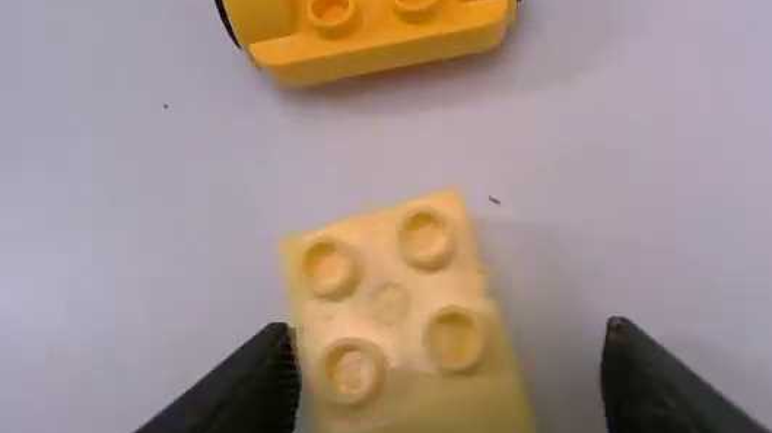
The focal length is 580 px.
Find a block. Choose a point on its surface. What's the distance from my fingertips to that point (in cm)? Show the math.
Where the fingertips would meet: pixel (448, 353), depth ≈ 9.5 cm
Block: pixel (426, 422), depth ≈ 8.3 cm
Ahead = object depth - fingertip depth = 8.3 - 9.5 = -1.2 cm
Right of the fingertips ≈ -0.3 cm
Down from the fingertips ≈ 0.6 cm
Total distance = √(ahead² + right² + down²) = √((-1.2)² + (-0.3)² + 0.6²) = 1.4 cm
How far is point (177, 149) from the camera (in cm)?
12.5
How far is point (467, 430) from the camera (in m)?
0.08
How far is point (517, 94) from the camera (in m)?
0.12
